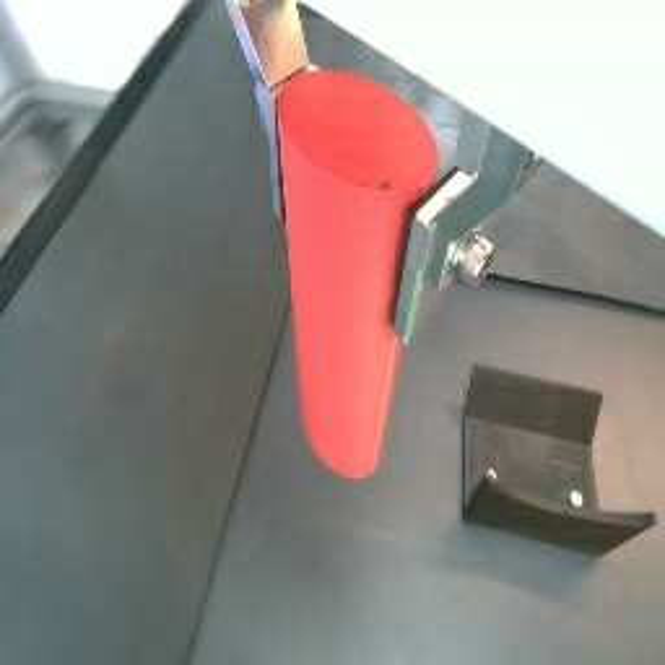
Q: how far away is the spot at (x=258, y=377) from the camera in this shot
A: Somewhere near 42.2 cm.
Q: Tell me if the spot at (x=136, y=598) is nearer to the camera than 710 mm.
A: yes
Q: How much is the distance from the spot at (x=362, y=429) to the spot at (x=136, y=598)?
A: Roughly 21.7 cm in a straight line.
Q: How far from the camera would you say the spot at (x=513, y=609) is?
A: 33.7 cm, roughly.
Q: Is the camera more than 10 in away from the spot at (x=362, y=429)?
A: no
